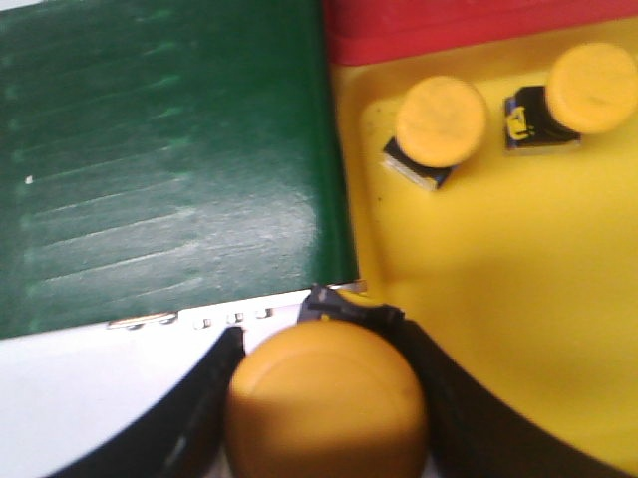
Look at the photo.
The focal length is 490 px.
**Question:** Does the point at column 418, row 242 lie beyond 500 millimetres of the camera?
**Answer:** no

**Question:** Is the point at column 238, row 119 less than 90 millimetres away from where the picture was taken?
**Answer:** no

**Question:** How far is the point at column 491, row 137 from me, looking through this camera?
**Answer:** 273 millimetres

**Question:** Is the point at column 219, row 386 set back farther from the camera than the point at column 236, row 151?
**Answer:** no

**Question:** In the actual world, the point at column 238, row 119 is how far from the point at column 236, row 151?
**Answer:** 14 millimetres

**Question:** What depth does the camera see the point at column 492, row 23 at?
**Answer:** 248 millimetres

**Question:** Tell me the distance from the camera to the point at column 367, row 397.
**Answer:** 85 millimetres

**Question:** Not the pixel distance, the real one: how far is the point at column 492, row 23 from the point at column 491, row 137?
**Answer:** 59 millimetres

